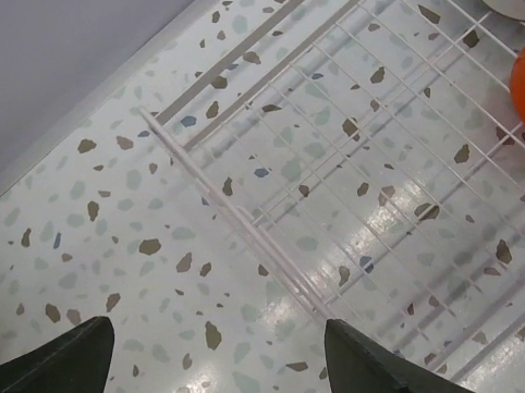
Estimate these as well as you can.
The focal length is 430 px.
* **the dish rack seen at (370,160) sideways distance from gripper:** right 12.8 centimeters
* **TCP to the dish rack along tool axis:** 24.2 centimeters
